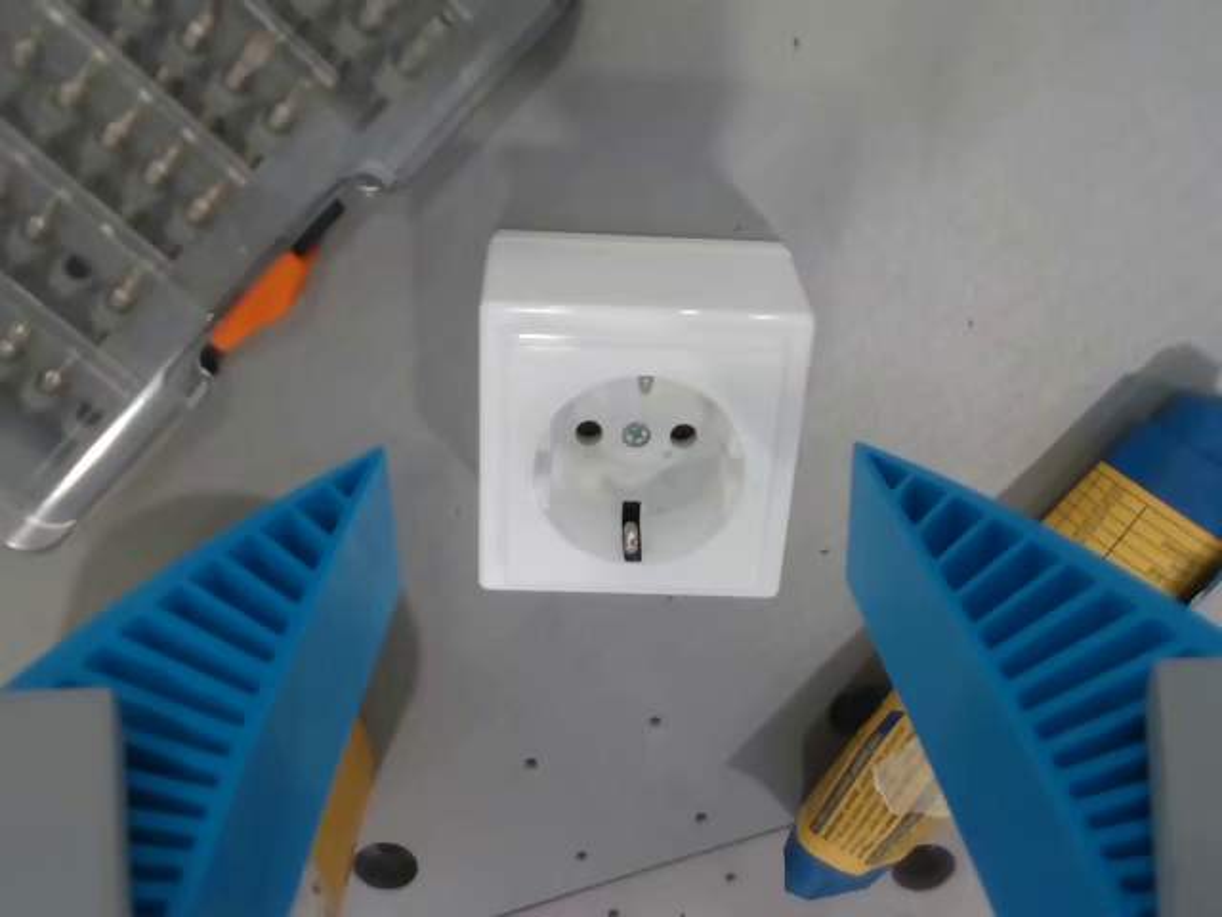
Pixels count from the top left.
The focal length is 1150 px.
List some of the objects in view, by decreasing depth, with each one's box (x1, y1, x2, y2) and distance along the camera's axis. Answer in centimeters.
1. yellow object: [796, 692, 945, 875], 28.6 cm
2. yellow object: [311, 722, 374, 902], 28.4 cm
3. yellow object: [1044, 462, 1222, 600], 26.3 cm
4. blue and yellow bottle: [785, 394, 1222, 900], 25.6 cm
5. white power socket: [479, 233, 813, 596], 22.7 cm
6. clear plastic organizer case: [0, 0, 573, 548], 22.1 cm

